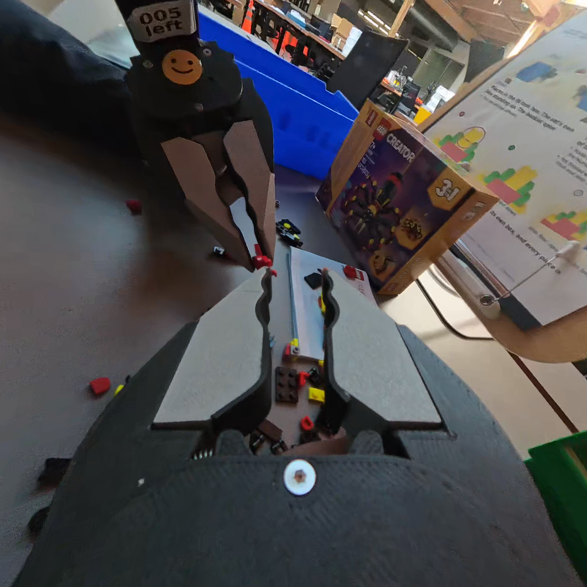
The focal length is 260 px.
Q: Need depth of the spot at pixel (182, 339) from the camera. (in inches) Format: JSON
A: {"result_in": 3.5}
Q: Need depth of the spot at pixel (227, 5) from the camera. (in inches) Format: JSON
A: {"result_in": 85.9}
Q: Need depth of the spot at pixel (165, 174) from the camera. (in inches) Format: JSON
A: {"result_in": 6.9}
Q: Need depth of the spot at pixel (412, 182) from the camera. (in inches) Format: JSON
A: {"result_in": 10.6}
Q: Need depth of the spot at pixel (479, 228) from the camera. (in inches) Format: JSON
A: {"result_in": 11.7}
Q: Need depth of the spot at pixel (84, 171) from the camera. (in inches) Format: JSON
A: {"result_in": 9.6}
